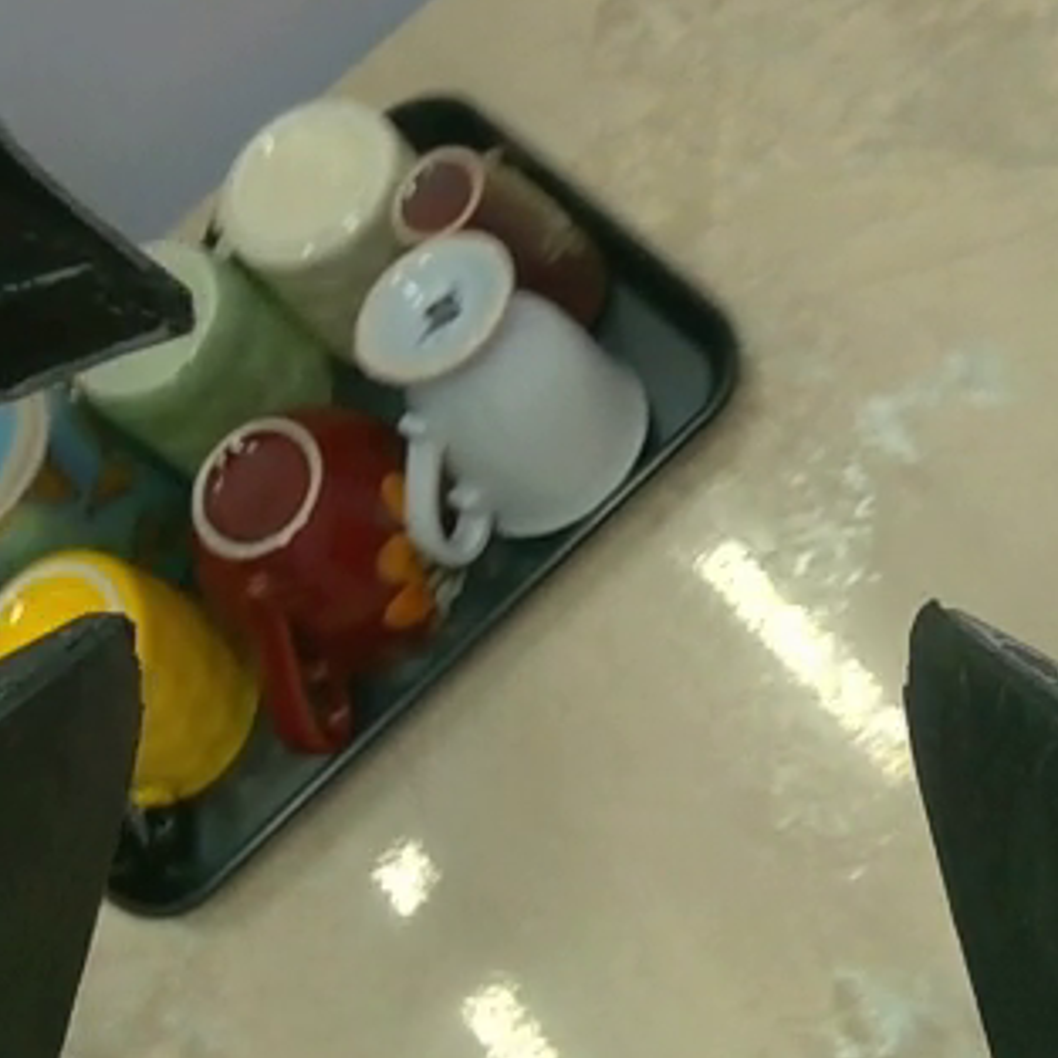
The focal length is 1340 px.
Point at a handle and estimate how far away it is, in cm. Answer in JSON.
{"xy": [305, 694], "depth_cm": 50.5}
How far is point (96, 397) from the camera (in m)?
0.538
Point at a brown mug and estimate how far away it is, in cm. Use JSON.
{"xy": [461, 187], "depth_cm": 51.8}
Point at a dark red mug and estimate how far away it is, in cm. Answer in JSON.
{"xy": [312, 572], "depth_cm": 49.7}
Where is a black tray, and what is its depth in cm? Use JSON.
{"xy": [664, 329], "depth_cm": 56.5}
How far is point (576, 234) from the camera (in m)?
0.557
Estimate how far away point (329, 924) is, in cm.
51.6
